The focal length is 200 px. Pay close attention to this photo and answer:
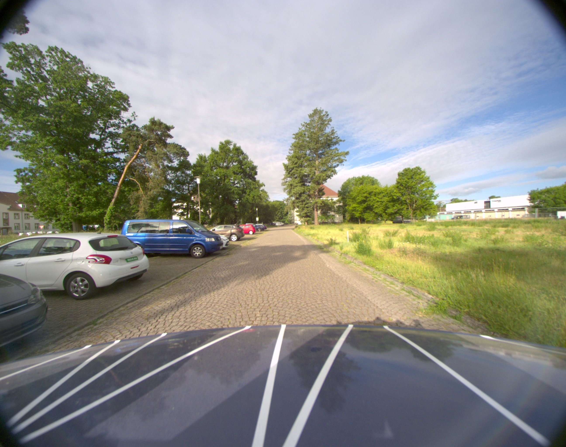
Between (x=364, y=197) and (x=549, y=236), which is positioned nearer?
(x=549, y=236)

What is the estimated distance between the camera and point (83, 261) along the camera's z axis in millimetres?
4460

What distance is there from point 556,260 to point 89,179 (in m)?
45.4

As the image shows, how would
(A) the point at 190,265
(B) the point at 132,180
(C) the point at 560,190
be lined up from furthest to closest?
(C) the point at 560,190 → (B) the point at 132,180 → (A) the point at 190,265

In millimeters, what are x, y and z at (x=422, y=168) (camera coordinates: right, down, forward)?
(27218, -11285, 39116)

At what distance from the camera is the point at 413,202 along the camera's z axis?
40.8 metres

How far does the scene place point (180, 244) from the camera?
9.56 metres

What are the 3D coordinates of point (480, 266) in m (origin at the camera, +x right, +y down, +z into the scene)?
(5.86, 1.22, 5.93)

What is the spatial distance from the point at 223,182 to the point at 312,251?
5488 cm

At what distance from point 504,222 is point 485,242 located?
2007 centimetres

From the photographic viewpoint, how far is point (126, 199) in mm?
38055

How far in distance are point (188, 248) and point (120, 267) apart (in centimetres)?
455

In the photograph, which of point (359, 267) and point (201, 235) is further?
point (201, 235)

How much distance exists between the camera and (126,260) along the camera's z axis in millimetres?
5134

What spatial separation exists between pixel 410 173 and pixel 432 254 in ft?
119

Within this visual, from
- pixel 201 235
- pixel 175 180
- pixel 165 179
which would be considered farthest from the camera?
pixel 175 180

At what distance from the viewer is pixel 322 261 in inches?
341

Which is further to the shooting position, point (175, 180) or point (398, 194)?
point (175, 180)

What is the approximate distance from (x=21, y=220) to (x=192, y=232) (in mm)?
113092

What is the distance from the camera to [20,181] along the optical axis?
137ft

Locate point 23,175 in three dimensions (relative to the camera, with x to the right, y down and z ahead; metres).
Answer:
(-58.07, -11.26, 44.31)

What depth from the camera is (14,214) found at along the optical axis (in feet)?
236

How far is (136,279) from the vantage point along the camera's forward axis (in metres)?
5.37
